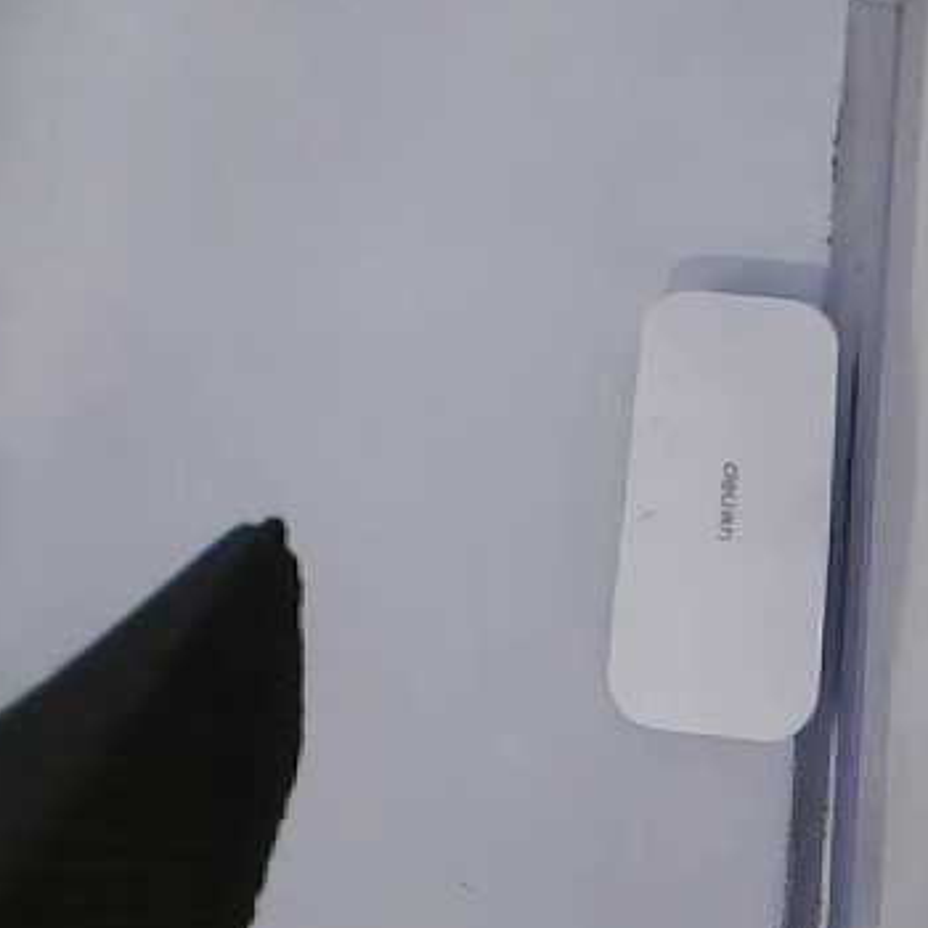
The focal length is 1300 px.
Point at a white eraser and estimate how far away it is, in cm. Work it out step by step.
Pixel: (733, 428)
Opposite edges: (709, 733), (745, 297)
Size in pixels = sqrt((745 - 709)**2 + (733 - 297)**2) = 437 px
Real size ~ 13.1 cm
Distance from the camera = focal length * real size / size in pixels = 1300 * 13.1 / 437 = 39.0 cm
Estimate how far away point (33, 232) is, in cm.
44.1
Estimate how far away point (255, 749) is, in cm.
10.6
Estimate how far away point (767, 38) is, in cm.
45.5
